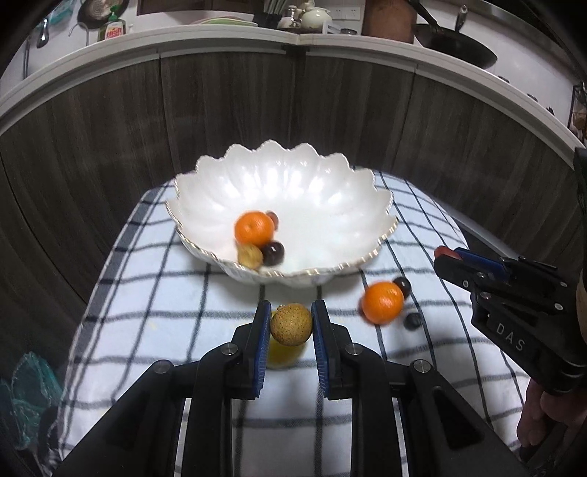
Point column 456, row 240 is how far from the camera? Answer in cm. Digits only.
31.1
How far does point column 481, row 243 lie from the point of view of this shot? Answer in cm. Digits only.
45.5
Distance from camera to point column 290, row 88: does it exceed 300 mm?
yes
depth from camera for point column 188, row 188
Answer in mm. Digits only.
273
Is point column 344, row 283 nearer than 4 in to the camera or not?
no
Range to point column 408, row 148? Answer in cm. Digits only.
49.6
